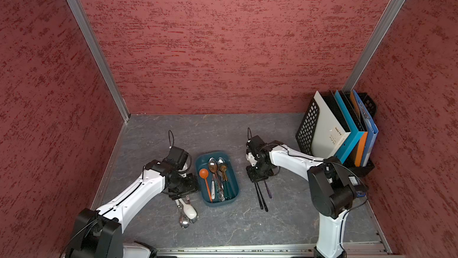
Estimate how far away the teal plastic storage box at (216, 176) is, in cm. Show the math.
Actual span ≈ 23.8 cm
Endpoints: (211, 150), (222, 203)
Span in the image = √((222 - 211)² + (203 - 150)²) = 54 px
Focal length ≈ 210 px
Distance from the camera = focal length · actual span / span in the image = 210 · 23.8 / 54 = 92.6 cm
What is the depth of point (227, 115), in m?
1.244
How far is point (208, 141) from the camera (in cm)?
112.2
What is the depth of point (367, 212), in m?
0.932
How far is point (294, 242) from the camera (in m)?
0.815
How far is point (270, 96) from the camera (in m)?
1.171
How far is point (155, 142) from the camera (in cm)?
111.3
